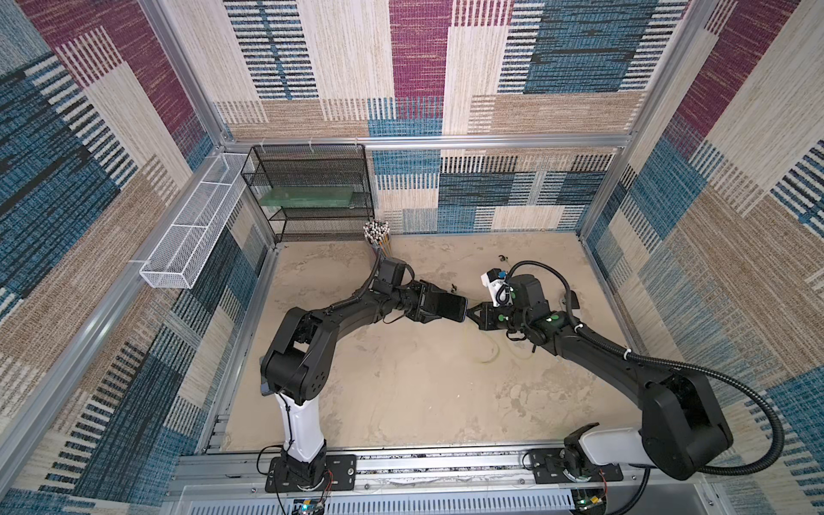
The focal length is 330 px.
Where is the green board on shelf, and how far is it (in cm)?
(273, 196), 104.0 cm
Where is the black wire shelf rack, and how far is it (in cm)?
(319, 192), 108.5 cm
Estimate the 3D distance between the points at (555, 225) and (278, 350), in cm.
109.2
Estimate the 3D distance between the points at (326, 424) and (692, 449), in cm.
72.5
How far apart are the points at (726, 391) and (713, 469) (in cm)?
37.8
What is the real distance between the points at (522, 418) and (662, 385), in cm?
44.2
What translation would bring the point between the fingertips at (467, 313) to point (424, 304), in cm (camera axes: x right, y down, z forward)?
-11.5, -2.8, -2.3
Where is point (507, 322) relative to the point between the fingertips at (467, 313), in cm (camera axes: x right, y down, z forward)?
7.1, 0.2, -12.5
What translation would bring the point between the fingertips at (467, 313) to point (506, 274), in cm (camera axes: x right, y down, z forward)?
8.0, -10.5, -7.9
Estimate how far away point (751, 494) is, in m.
0.67
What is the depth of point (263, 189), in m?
1.10
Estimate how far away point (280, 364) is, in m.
0.52
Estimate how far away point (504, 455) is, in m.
0.78
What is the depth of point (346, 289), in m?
1.09
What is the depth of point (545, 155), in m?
1.03
